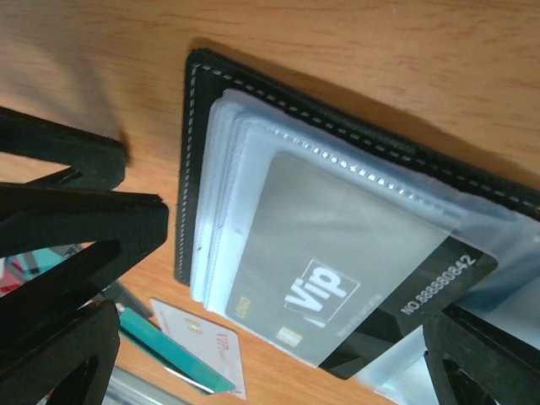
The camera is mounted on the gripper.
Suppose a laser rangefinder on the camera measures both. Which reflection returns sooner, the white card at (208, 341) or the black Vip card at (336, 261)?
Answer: The black Vip card
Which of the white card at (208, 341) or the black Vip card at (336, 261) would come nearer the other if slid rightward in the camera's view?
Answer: The white card
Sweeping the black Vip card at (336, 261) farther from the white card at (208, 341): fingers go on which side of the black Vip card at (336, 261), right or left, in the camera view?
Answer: Left
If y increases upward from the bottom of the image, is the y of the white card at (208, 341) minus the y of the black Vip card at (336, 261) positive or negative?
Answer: Negative
